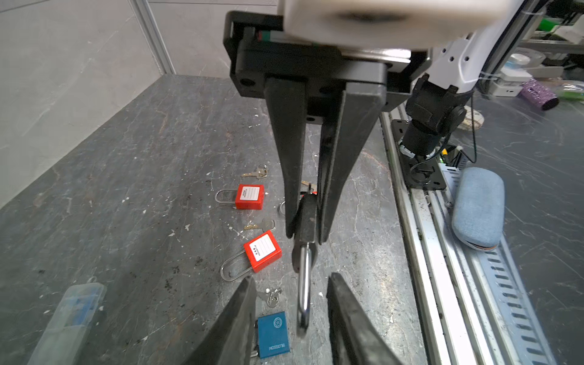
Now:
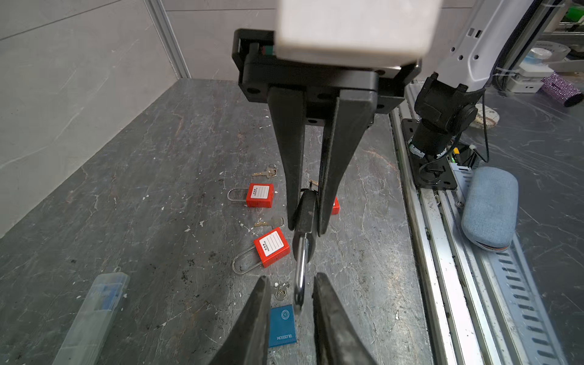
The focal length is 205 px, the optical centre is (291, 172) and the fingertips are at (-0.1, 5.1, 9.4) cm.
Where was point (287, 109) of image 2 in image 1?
[287, 103]
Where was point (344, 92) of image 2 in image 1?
[351, 85]
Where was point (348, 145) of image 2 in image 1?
[354, 144]
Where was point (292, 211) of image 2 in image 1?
[291, 216]
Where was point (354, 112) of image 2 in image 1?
[361, 107]
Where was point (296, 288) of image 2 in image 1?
[299, 305]
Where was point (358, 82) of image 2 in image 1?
[366, 74]
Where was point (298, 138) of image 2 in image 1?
[299, 136]
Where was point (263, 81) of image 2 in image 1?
[259, 71]
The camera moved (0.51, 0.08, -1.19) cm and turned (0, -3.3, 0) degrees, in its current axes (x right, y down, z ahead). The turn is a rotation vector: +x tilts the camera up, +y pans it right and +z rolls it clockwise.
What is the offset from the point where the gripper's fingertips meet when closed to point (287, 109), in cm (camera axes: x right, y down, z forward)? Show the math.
Match in image 1: (287, 103)
Lens distortion: small
Corrected for the turn = (287, 103) rotated by (0, 3.3, 0) degrees = (299, 103)
Disparity in x = 299 − 287 = 12 px
Pixels from centre = 299 − 291 = 8 px
Depth = (focal length × move right − pixels from centre × move ahead) ÷ disparity = (205 × 0.51 − 8 × (-1.19)) ÷ 12 = (104.55 − (-9.52)) ÷ 12 = 114.07 ÷ 12 = 9.5 cm
Right of the camera ≈ -0.2 cm
Down from the camera ≈ -2.7 cm
From the fingertips = (right, down, depth) − fingertips = (-0.2, -2.7, 9.5) − (-0.1, 5.1, 9.4) = (-0.1, -7.8, 0.1) cm
If I closed now, would that point be between the fingertips? no
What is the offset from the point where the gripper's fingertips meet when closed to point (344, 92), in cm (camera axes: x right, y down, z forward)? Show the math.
Match in image 1: (351, 85)
Lens distortion: small
Corrected for the turn = (351, 85) rotated by (0, 3.3, 0) degrees = (364, 83)
Disparity in x = 364 − 344 = 20 px
Pixels from centre = 364 − 291 = 73 px
Depth = (focal length × move right − pixels from centre × move ahead) ÷ disparity = (205 × 0.51 − 73 × (-1.19)) ÷ 20 = (104.55 − (-86.87)) ÷ 20 = 191.42 ÷ 20 = 9.6 cm
Right of the camera ≈ 2.5 cm
Down from the camera ≈ -3.5 cm
From the fingertips = (right, down, depth) − fingertips = (2.5, -3.5, 9.6) − (-0.1, 5.1, 9.4) = (2.6, -8.6, 0.2) cm
If I closed now, would that point be between the fingertips? no
